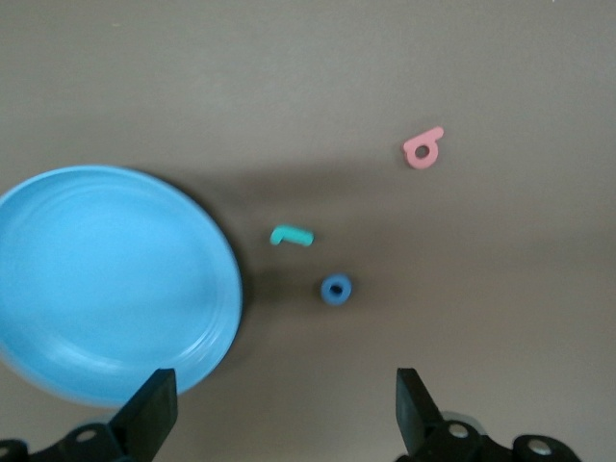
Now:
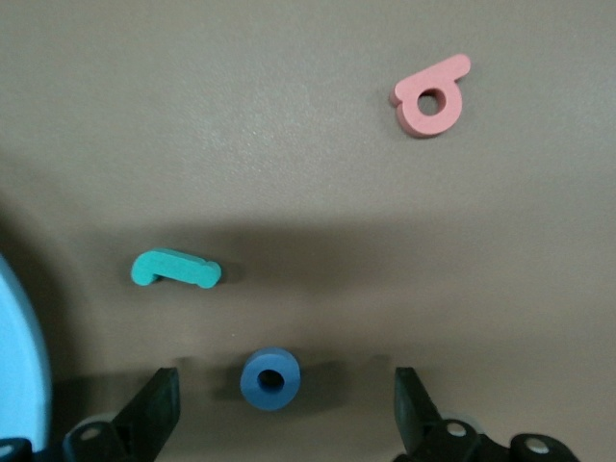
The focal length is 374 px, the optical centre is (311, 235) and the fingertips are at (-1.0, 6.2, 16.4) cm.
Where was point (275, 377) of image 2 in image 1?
[338, 289]
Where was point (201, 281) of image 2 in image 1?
[304, 242]
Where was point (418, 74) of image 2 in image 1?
[415, 137]
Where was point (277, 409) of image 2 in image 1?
[338, 305]
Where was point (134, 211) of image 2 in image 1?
[270, 206]
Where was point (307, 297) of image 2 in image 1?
[356, 249]
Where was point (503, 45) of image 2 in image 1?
[462, 120]
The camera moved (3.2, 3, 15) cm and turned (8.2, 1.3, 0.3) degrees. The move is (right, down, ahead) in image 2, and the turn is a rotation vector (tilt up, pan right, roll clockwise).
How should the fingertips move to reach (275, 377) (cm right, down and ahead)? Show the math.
In image 1: (338, 289)
Lens distortion: small
Corrected for the turn = (338, 289) rotated by (-8.2, -1.3, -0.3) degrees = (331, 345)
Disparity in x = 331 − 275 = 56 px
Pixels from centre = 331 − 311 = 20 px
Depth = (focal length × move right − pixels from centre × move ahead) ÷ disparity = (374 × 3.2 − 20 × 15) ÷ 56 = (1196.8 − 300) ÷ 56 = 896.8 ÷ 56 = 16.0 cm
Right of the camera = (x − centre x) × depth ÷ focal length = (275 − 311) × 16.0 ÷ 374 = -1.5 cm
Down from the camera = (y − centre y) × depth ÷ focal length = (377 − 235) × 16.0 ÷ 374 = 6.1 cm
From the fingertips = (right, down, depth) − fingertips = (-1.5, 6.1, 16.0) − (-1.0, 6.2, 16.4) = (-0.5, -0.1, -0.4) cm
Between the fingers? yes
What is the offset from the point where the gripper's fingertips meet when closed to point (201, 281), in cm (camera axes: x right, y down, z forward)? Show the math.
In image 1: (304, 242)
Lens distortion: small
Corrected for the turn = (304, 242) rotated by (-8.2, -1.3, -0.3) degrees = (296, 296)
Disparity in x = 296 − 201 = 95 px
Pixels from centre = 296 − 311 = -15 px
Depth = (focal length × move right − pixels from centre × move ahead) ÷ disparity = (374 × 3.2 − (-15) × 15) ÷ 95 = (1196.8 − (-225)) ÷ 95 = 1421.8 ÷ 95 = 15.0 cm
Right of the camera = (x − centre x) × depth ÷ focal length = (201 − 311) × 15.0 ÷ 374 = -4.4 cm
Down from the camera = (y − centre y) × depth ÷ focal length = (281 − 235) × 15.0 ÷ 374 = 1.8 cm
From the fingertips = (right, down, depth) − fingertips = (-4.4, 1.8, 15.0) − (-1.0, 6.2, 16.4) = (-3.4, -4.4, -1.4) cm
Between the fingers? no
